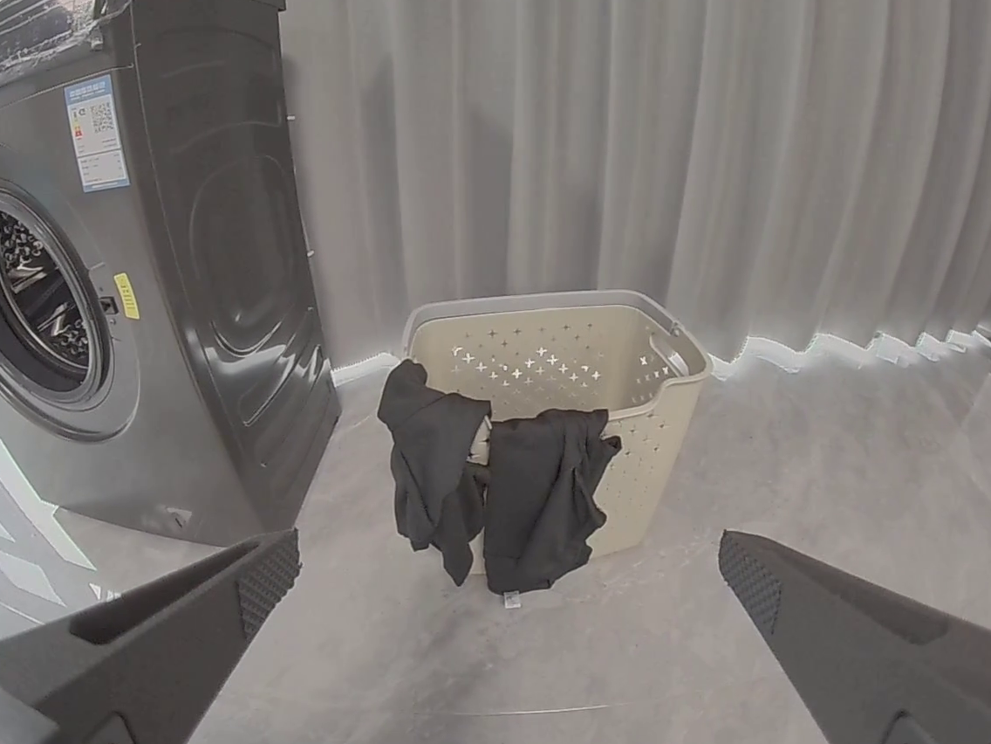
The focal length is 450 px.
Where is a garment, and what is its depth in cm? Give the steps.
Position in the image: (551, 460)
Edges: (487, 499), (593, 502)
Size in pixels = √((593 - 487)² + (502 - 499)²) = 106 px
Real size ≈ 12.2 cm
Distance from the camera = focal length × real size / size in pixels = 450 × 12.2 / 106 = 51.8 cm
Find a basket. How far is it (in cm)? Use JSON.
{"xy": [580, 348], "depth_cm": 74.9}
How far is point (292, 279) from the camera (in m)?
0.738
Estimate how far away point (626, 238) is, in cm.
97.3
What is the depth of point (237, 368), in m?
0.561
